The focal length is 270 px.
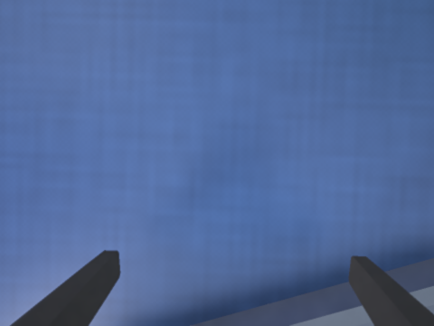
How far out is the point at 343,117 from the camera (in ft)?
0.42

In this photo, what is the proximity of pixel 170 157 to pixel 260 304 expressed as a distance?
3.41 inches

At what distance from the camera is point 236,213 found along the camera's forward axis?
132mm

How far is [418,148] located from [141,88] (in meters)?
0.14

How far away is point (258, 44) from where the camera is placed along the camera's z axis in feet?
0.42

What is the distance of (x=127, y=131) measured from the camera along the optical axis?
0.442 ft

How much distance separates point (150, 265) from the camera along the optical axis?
0.14 metres

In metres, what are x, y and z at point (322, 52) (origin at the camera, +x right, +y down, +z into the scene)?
(0.051, -0.053, 0.126)

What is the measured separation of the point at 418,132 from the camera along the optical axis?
12.4 centimetres

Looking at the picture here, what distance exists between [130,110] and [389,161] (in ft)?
0.43

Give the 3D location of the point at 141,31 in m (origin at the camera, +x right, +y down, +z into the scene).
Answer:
(-0.037, -0.064, 0.133)

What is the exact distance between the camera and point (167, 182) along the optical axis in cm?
13.4

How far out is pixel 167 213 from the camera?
0.13 m

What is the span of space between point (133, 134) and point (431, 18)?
15.5cm

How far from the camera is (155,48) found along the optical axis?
132 mm

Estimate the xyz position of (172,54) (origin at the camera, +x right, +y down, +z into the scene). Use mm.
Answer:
(-22, -53, 132)
